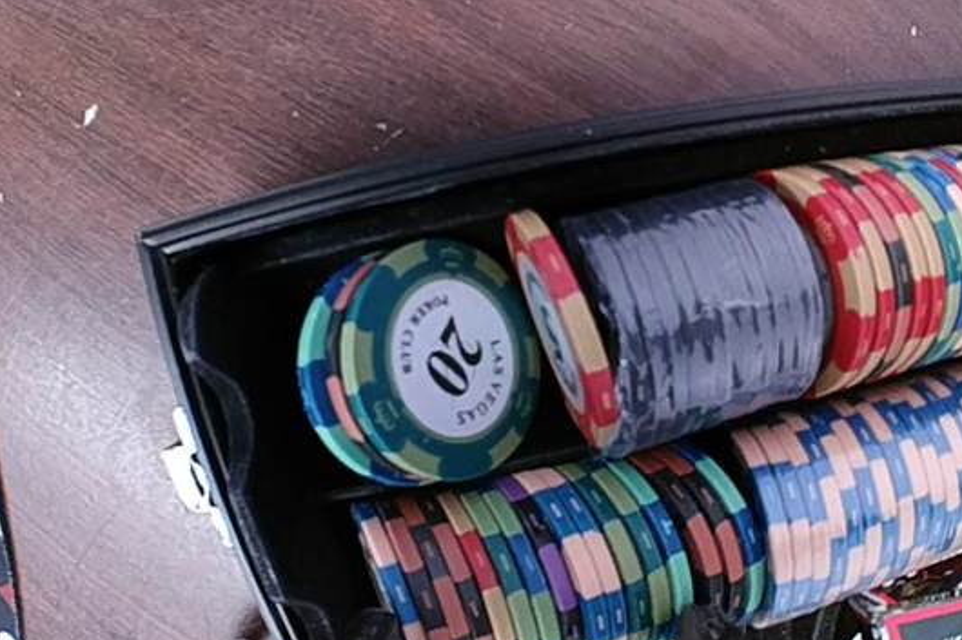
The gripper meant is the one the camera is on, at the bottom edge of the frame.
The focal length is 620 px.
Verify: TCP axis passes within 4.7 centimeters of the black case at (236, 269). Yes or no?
no
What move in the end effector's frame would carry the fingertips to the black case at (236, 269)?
left: 5.0 centimeters, then up: 5.6 centimeters, then forward: 2.5 centimeters
